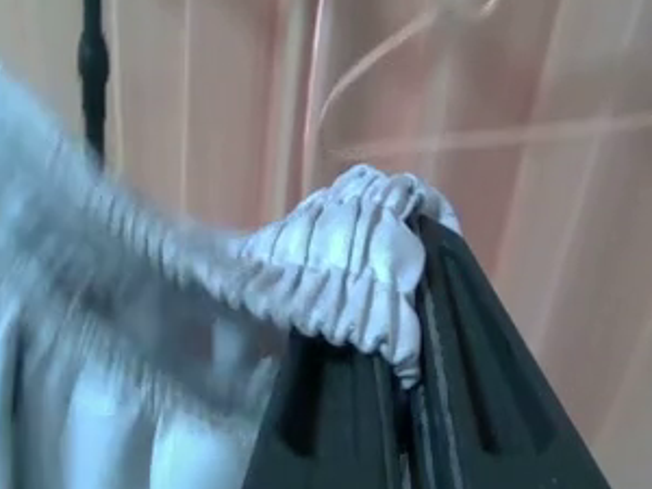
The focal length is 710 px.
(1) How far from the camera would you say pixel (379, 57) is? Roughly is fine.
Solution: 83 cm
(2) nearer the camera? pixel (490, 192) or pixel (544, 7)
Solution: pixel (544, 7)
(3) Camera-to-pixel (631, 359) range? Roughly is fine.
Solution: 84 cm
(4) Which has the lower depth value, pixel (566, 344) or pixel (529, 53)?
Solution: pixel (529, 53)
